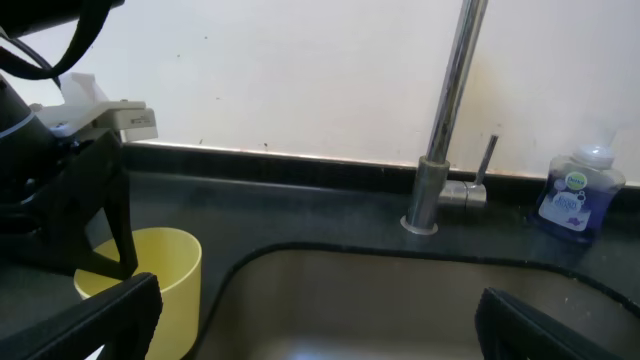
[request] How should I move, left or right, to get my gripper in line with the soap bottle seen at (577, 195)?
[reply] Right.
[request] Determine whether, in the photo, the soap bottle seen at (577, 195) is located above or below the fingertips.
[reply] Above.
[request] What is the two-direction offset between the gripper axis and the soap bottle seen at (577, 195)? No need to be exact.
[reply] Right by 13 inches, down by 5 inches.
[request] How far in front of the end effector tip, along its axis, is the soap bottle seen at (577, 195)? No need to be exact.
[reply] About 11 inches.
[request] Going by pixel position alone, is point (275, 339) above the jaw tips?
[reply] No.
